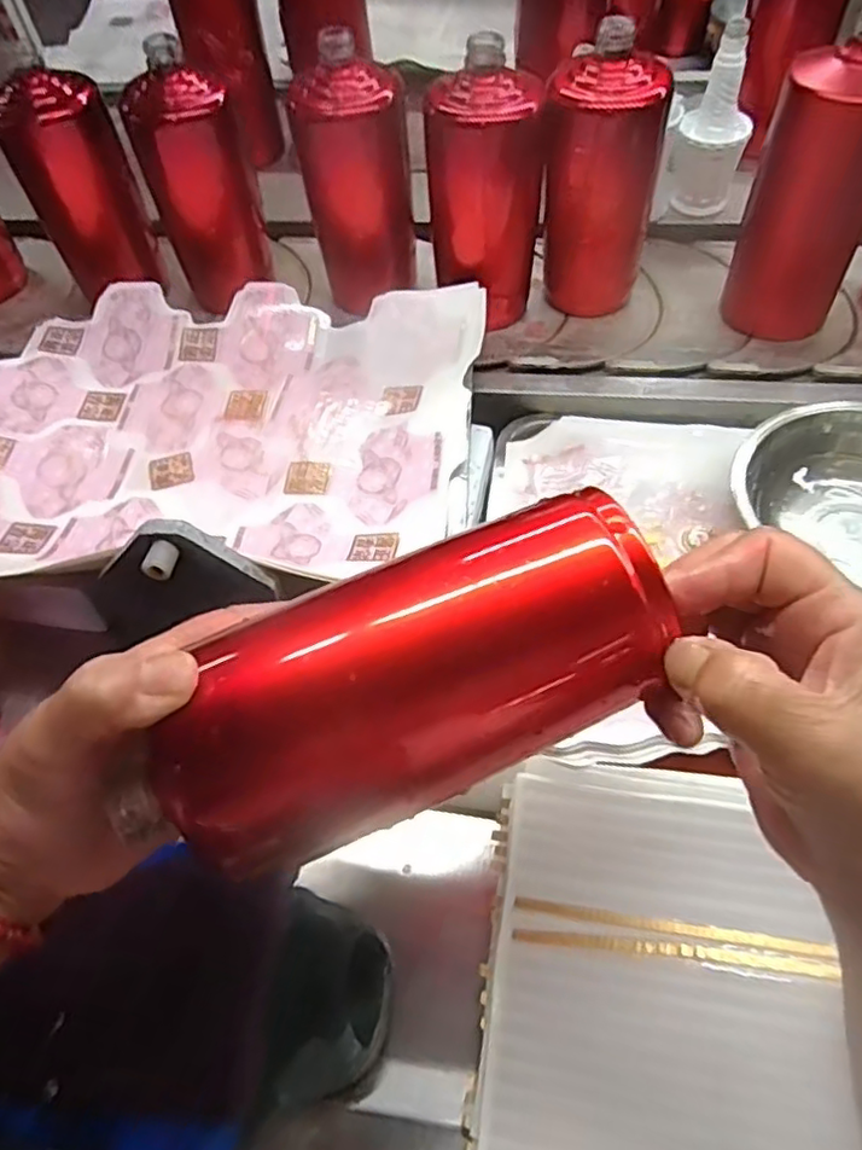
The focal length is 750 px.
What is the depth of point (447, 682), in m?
0.214
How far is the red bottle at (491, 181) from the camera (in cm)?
56.9
